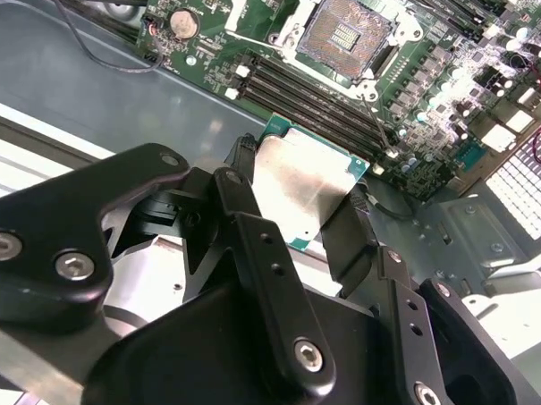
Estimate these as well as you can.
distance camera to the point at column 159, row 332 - 0.064 m
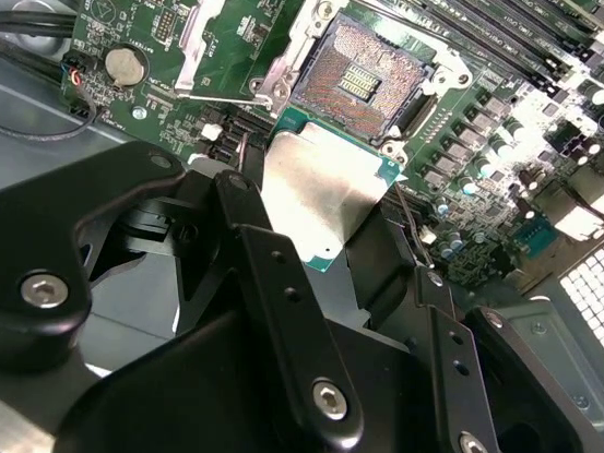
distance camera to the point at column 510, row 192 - 0.273 m
